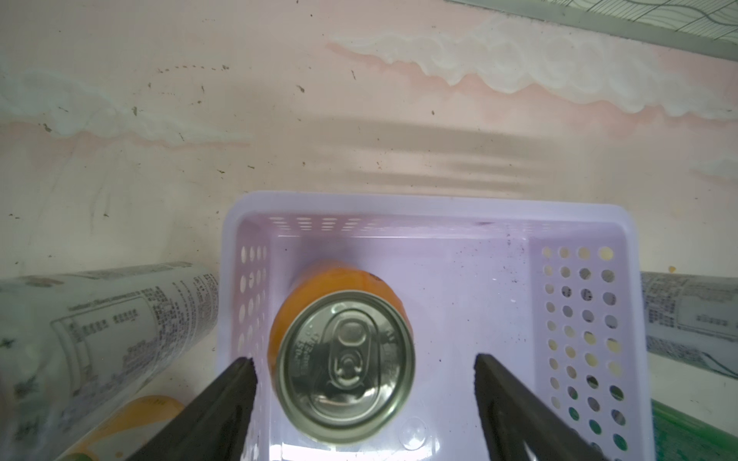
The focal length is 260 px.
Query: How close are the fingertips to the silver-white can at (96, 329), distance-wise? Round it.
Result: 9 cm
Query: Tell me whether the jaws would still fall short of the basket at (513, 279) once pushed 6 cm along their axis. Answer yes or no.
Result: yes
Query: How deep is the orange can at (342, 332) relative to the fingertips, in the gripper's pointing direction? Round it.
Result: 1 cm
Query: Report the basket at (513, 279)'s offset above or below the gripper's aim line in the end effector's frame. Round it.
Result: 6 cm down
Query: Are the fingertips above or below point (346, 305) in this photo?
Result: below
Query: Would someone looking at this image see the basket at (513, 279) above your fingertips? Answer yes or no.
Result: yes
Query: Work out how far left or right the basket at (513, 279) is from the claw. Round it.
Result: 14 cm to the right
